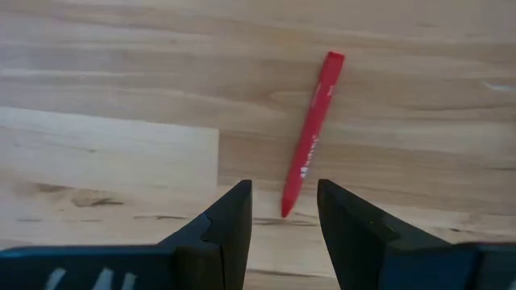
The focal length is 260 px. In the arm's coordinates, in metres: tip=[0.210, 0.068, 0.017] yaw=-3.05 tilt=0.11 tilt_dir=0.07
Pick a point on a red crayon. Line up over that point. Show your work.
Red crayon: pixel (310, 135)
Where the gripper would land: (288, 163)
Gap right in the picture ≈ 0.010 m
Gap up in the picture ≈ 0.015 m
Picture right, in the arm's axes = (cos(yaw), sin(yaw)) = (cos(-3.05), sin(-3.05)) = (-0.996, -0.091)
Picture up, in the arm's axes = (-sin(yaw), cos(yaw)) = (0.091, -0.996)
Move = gap right · picture right + gap up · picture up = 0.010 · (-0.996, -0.091) + 0.015 · (0.091, -0.996) = (-0.009, -0.016) m
Target = tip + move = (0.210, 0.068) + (-0.009, -0.016) = (0.201, 0.052) m
Distance to move = √((-0.009)² + (-0.016)²) = 0.018 m
Already lined up (within 0.02 m)? 0.018 < 0.02, so yes
